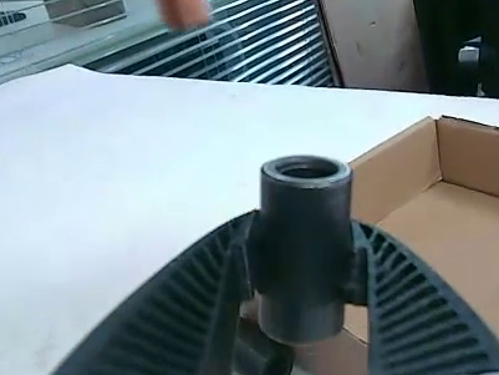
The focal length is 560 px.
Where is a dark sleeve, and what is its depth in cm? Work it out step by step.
Position in the image: (304, 198)
Endpoints: (303, 156), (303, 344)
Apparent size = 344 − 156 = 188 px
Actual size ≈ 3.9 cm
Depth = focal length × actual size / apparent size = 560 × 3.9 / 188 = 11.6 cm
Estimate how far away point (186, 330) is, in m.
0.090
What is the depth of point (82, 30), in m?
0.917
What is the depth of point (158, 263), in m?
0.302
